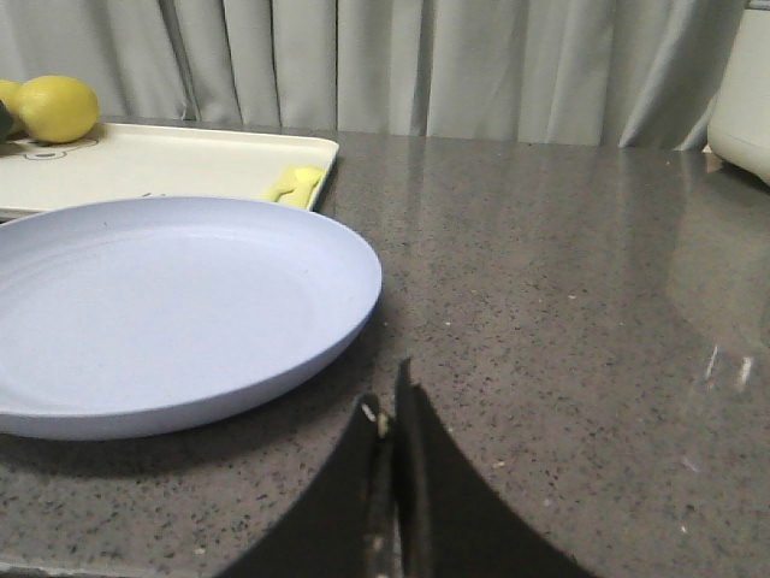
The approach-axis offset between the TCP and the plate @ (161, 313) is 19.3 cm.
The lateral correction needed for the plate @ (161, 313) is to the left.
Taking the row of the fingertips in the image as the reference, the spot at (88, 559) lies below it.
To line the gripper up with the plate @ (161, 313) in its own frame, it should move 12.2 cm to the left and 6.1 cm down.
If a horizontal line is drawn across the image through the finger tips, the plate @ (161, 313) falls above it.
